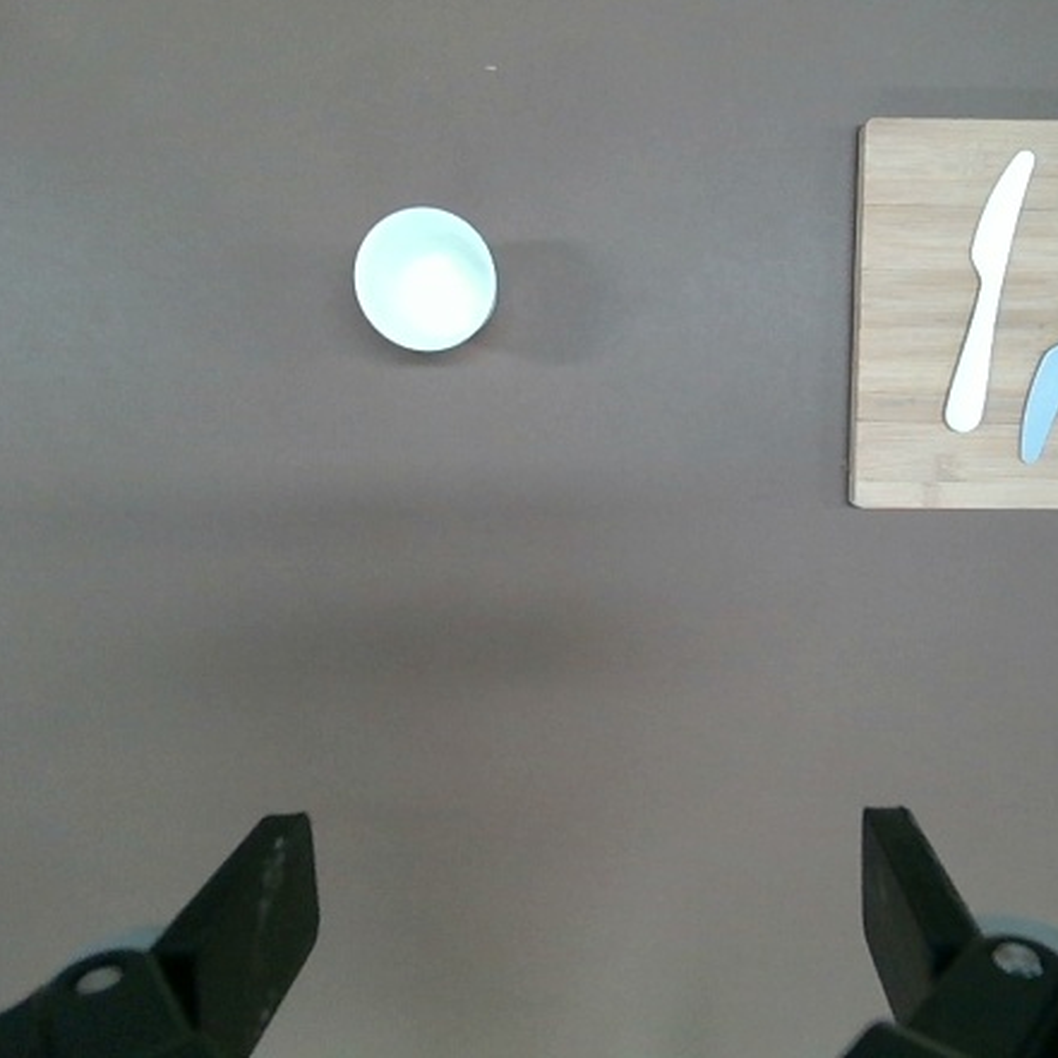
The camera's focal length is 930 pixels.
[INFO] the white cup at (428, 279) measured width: 8 cm
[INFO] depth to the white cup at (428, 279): 57 cm
